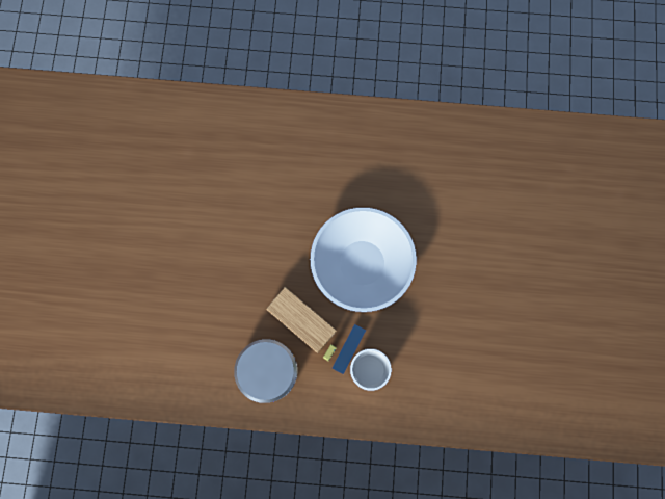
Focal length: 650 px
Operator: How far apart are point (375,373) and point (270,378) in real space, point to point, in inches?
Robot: approximately 6 inches
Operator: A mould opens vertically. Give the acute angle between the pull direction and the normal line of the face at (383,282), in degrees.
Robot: approximately 31 degrees
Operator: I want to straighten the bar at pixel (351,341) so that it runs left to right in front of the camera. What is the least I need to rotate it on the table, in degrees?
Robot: approximately 62 degrees
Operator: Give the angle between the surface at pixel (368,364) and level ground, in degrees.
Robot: approximately 0 degrees
